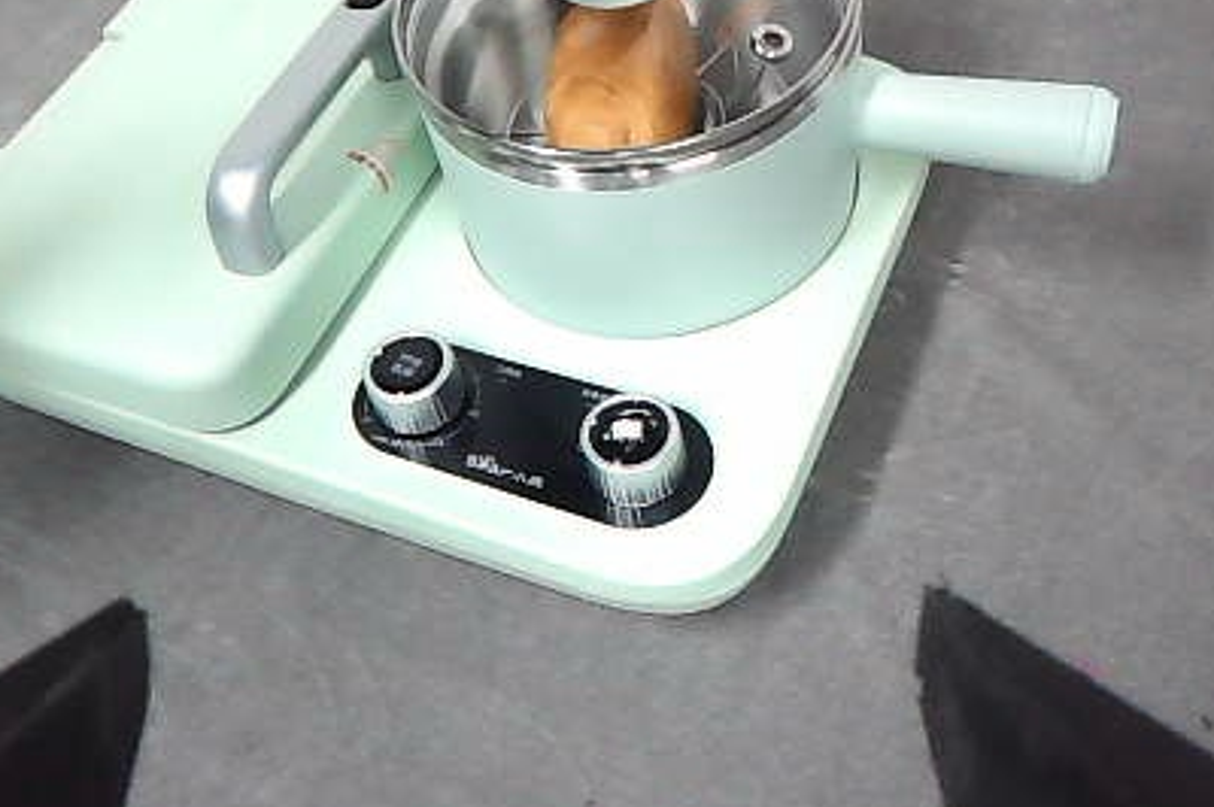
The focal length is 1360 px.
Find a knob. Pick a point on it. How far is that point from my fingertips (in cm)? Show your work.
Where the fingertips would meet: pixel (542, 642), depth ≈ 12.3 cm
Knob: pixel (632, 432), depth ≈ 44.7 cm
Ahead = object depth - fingertip depth = 44.7 - 12.3 = 32.4 cm
Right of the fingertips ≈ 3.2 cm
Down from the fingertips ≈ 0.9 cm
Straight-line distance = sqrt(ahead^2 + right^2 + down^2) = sqrt(32.4^2 + 3.2^2 + 0.9^2) = 32.6 cm
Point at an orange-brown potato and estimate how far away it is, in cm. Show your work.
Position in the image: (623, 62)
Opposite edges: (551, 74), (696, 67)
Size in the image = sqrt((696 - 551)^2 + (74 - 67)^2) = 145 px
Real size ≈ 5.0 cm
Depth = focal length * real size / size in the image = 1360 * 5.0 / 145 = 46.9 cm
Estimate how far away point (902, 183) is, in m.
0.516
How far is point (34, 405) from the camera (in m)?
0.549
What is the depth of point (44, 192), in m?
0.556
